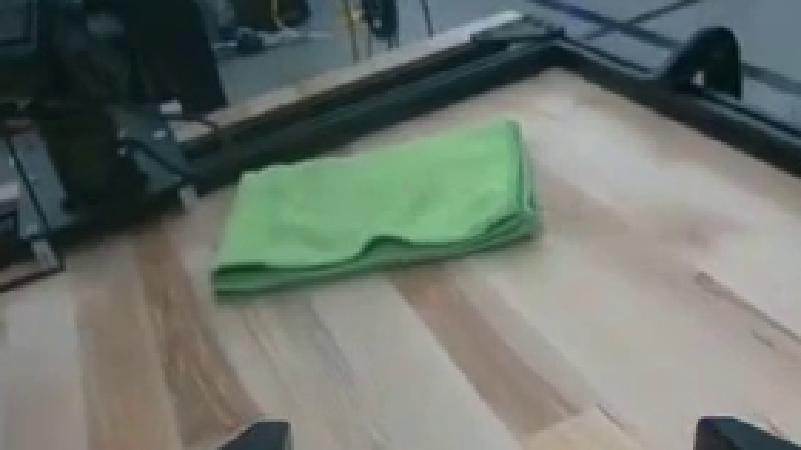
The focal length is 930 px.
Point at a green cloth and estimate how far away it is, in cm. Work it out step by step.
Location: (423, 200)
Endpoints: (224, 240), (531, 178)
Size in pixels = sqrt((531 - 224)^2 + (240 - 178)^2) = 313 px
Actual size ≈ 19.0 cm
Depth = focal length * actual size / size in pixels = 930 * 19.0 / 313 = 56.5 cm
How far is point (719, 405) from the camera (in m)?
0.38
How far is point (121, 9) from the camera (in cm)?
98.1
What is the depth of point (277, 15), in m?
3.71
